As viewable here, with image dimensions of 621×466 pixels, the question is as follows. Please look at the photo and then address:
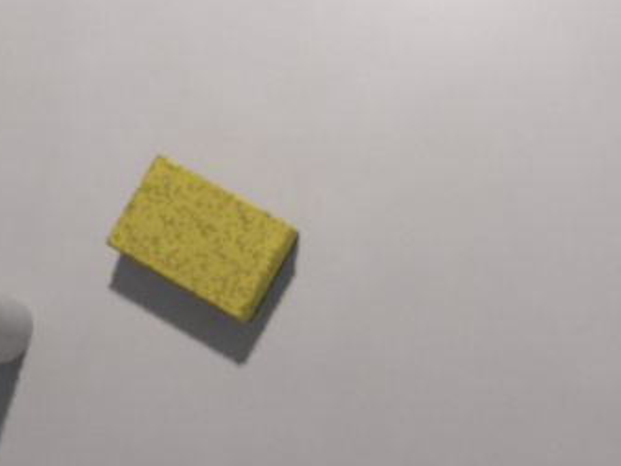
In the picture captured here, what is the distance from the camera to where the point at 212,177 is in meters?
0.658

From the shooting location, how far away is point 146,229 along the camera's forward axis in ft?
2.063

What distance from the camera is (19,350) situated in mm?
654

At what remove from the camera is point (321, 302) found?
0.629 meters

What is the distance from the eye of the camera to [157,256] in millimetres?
624

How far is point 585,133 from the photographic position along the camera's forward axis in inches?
24.22

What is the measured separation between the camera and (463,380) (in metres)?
0.604

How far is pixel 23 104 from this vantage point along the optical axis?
0.694 metres
